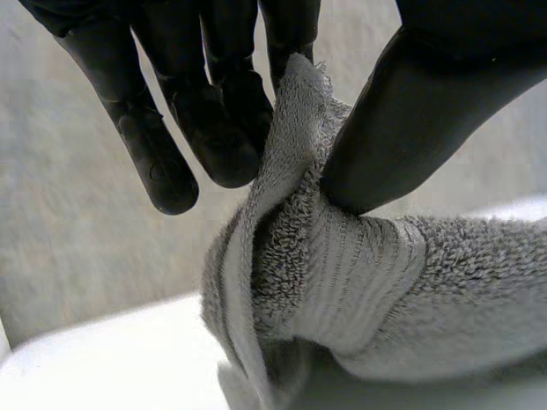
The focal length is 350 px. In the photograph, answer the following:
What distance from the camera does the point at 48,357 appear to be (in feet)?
1.632

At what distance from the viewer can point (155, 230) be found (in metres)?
0.616

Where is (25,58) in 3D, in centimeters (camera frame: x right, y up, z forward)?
(-38.1, 22.5, 53.3)

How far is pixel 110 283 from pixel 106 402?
26.1 cm

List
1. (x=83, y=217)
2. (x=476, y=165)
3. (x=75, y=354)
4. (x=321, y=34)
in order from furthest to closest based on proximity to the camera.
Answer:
(x=476, y=165), (x=321, y=34), (x=83, y=217), (x=75, y=354)

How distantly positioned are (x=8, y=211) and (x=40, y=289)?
0.442ft

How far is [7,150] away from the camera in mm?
538

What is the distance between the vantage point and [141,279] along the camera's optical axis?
616mm

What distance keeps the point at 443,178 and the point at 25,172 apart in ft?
2.732

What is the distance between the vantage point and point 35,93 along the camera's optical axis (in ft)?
1.778

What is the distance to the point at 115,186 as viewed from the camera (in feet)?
1.934

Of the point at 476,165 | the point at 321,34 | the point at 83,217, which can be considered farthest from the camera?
the point at 476,165

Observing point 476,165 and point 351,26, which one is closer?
point 351,26

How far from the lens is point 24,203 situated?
0.551 metres

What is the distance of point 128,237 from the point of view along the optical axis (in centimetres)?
60.3

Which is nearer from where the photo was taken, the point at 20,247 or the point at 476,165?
the point at 20,247

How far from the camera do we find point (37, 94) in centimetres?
54.3

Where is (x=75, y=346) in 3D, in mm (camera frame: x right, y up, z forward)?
(-298, -213, 516)

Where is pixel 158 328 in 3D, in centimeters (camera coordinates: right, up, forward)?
(-17.4, -18.9, 52.4)

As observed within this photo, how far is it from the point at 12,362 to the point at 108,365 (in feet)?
0.586

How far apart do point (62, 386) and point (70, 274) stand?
210mm

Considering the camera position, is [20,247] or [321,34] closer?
[20,247]

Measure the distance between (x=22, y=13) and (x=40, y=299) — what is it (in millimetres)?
448
